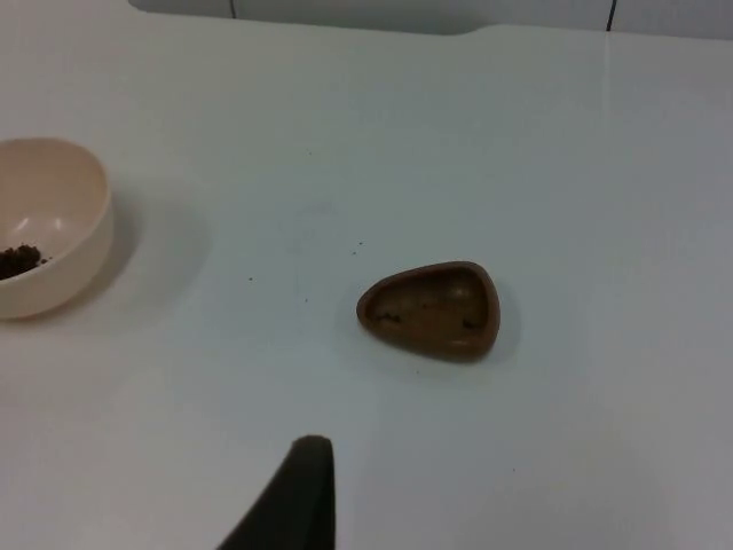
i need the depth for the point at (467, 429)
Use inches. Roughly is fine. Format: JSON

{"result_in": 17}

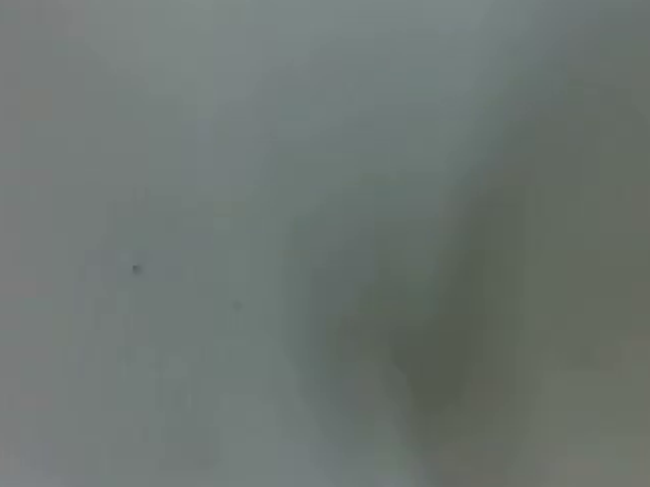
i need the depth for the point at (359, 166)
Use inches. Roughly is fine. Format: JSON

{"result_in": 6}

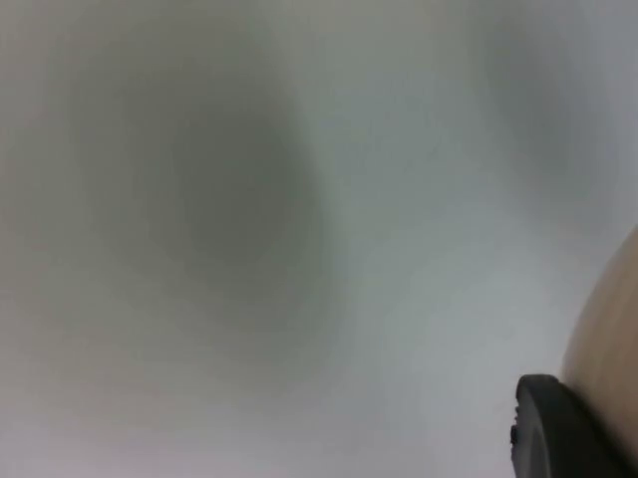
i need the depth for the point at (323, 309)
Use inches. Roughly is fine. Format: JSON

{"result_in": 11}

